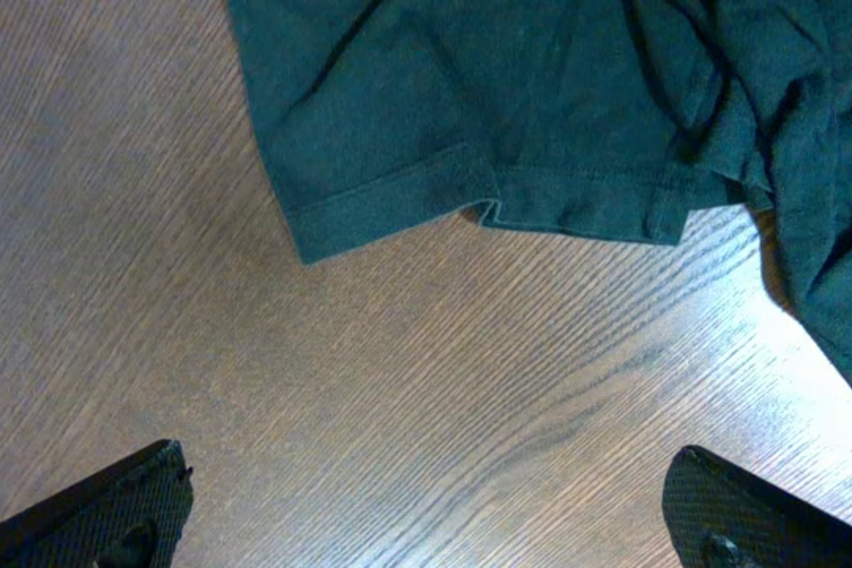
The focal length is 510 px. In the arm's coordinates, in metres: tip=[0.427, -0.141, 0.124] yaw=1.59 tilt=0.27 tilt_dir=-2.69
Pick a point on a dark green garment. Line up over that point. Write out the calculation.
Dark green garment: at (586, 117)
Going straight down, the gripper lands at: (462, 306)
Offset right in the image ≈ 0.046 m
Offset up in the image ≈ 0.077 m
Image right, in the arm's axes = (cos(yaw), sin(yaw)) = (cos(1.59), sin(1.59)) = (-0.019, 1.000)
Image up, in the arm's axes = (-sin(yaw), cos(yaw)) = (-1.000, -0.019)
Move = offset right × image right + offset up × image up = 0.046 × (-0.019, 1.000) + 0.077 × (-1.000, -0.019) = (-0.078, 0.045) m
Goal = tip + move = (0.427, -0.141) + (-0.078, 0.045) = (0.349, -0.096) m
Distance to move = √((-0.078)² + 0.045²) = 0.090 m
Lined up to begin with (within 0.02 m)? 0.090 ≥ 0.02, so no
